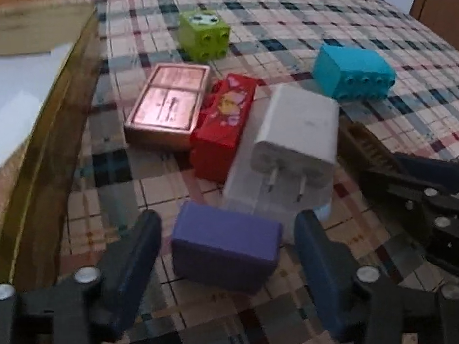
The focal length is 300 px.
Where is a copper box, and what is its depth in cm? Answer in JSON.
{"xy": [168, 110], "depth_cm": 17.5}
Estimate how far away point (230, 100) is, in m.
0.167
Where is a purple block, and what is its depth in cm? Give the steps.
Pixel: (226, 254)
Edges: (170, 237), (278, 261)
Size in the image = sqrt((278 - 170)**2 + (261 - 237)**2) = 111 px
Real size ~ 3.7 cm
Depth = focal length * real size / size in the image = 300 * 3.7 / 111 = 10.0 cm
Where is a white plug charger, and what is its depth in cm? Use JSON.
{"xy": [298, 134], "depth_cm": 13.0}
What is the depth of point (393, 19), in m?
0.437
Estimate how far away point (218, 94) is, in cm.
16.9
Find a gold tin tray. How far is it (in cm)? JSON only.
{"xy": [48, 148], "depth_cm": 11.9}
